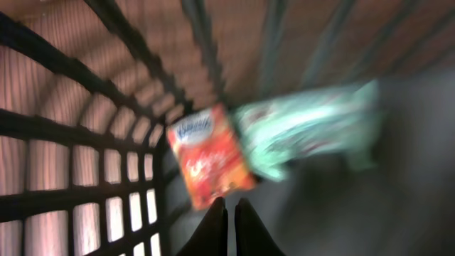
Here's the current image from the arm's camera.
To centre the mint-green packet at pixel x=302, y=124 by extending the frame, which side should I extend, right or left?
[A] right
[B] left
[A] right
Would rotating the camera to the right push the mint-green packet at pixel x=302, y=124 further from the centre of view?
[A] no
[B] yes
[A] no
